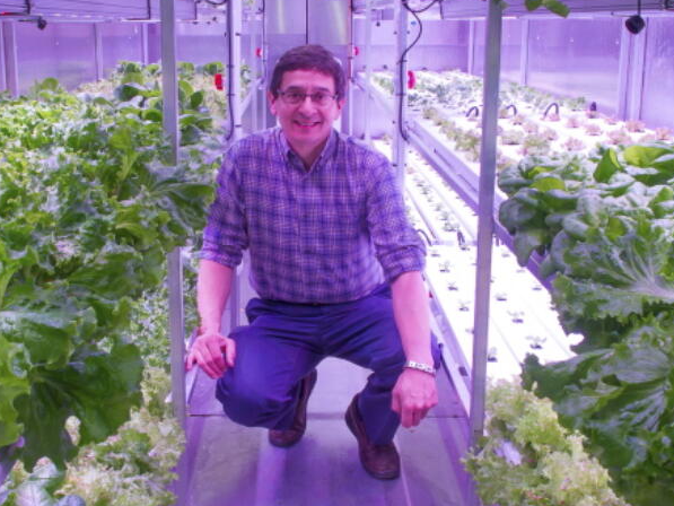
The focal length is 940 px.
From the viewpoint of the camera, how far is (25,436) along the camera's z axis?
141cm

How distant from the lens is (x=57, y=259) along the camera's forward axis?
1.60 metres

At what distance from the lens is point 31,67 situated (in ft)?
24.9

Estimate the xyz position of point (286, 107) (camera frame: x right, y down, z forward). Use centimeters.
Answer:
(-19, -55, 352)

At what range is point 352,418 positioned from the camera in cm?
417

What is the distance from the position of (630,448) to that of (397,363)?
7.71 feet

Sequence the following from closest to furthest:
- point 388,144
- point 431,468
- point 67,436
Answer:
point 67,436
point 431,468
point 388,144

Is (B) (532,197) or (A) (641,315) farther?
(B) (532,197)

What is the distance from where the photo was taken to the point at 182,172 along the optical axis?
268 centimetres

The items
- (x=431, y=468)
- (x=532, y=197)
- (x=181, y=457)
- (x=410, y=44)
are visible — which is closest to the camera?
(x=532, y=197)

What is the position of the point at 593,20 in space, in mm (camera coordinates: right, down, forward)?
(1579, -1440, 5934)

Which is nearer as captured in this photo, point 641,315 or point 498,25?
point 641,315

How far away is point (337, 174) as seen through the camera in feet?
11.9

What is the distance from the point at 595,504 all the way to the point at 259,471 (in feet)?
6.13

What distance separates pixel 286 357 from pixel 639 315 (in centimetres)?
213

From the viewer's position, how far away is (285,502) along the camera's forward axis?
3.82m

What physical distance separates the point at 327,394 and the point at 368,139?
640cm

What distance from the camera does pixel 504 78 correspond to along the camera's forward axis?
8897 millimetres

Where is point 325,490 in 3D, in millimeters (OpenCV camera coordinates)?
(-52, 993, 3927)

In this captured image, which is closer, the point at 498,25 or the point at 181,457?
the point at 498,25

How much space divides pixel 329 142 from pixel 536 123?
2129mm

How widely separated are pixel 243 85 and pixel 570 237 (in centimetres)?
521

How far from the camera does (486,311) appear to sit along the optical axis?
2.88 m
